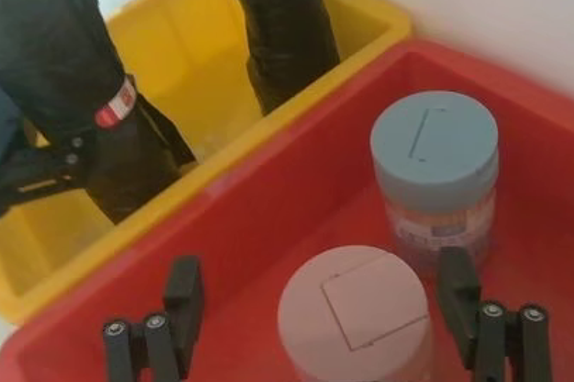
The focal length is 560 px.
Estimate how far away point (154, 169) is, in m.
0.286
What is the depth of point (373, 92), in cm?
27.4
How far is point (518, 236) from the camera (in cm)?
26.7
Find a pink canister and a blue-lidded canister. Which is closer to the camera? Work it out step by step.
Pink canister: at (354, 322), depth ≈ 17.7 cm
Blue-lidded canister: at (436, 171), depth ≈ 20.7 cm
Compare the depths: 17.7 < 20.7
Closer: pink canister
